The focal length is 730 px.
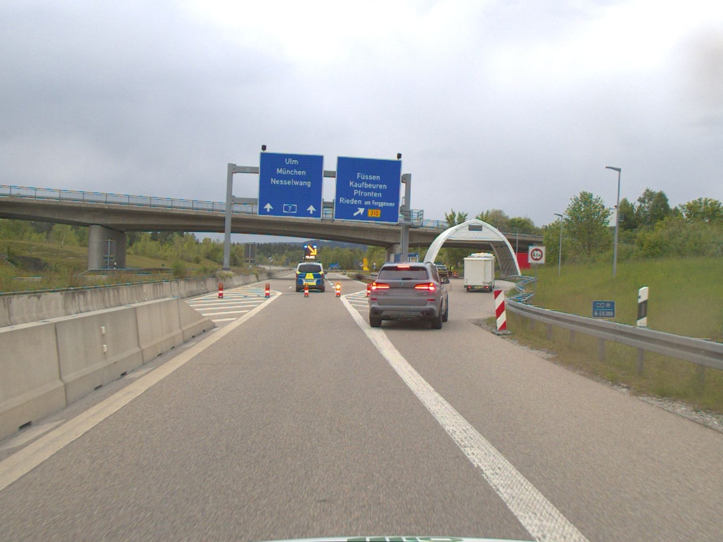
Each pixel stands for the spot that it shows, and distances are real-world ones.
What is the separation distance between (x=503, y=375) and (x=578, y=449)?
4.59 m

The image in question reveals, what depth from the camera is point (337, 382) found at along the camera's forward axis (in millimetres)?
10054

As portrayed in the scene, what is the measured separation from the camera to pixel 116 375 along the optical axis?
992 centimetres

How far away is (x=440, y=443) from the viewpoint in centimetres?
654

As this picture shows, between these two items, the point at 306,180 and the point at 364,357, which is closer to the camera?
the point at 364,357

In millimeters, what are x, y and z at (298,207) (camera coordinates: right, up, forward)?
(-5191, 4922, 59821)

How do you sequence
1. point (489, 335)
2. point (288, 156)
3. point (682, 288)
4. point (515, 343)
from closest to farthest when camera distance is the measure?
point (515, 343), point (489, 335), point (682, 288), point (288, 156)

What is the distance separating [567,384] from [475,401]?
2.16 m

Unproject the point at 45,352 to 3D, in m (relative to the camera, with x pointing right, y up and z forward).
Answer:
(-3.28, -0.80, 7.60)

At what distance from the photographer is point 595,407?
8394mm

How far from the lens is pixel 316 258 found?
4898 cm

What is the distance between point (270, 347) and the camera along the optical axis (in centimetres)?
1457

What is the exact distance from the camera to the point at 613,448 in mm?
6412

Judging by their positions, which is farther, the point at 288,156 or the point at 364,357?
the point at 288,156

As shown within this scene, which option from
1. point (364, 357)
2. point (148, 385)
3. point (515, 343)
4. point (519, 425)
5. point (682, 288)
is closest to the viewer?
point (519, 425)

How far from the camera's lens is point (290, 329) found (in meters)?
18.9

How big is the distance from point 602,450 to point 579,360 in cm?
681

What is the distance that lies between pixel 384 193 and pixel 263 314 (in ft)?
118

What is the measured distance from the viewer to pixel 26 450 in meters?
6.12

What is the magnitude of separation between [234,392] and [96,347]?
186 centimetres

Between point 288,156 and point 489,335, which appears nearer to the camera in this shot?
point 489,335

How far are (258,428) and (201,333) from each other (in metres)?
10.3

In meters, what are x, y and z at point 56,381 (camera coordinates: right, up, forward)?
(-3.25, -1.13, 7.81)
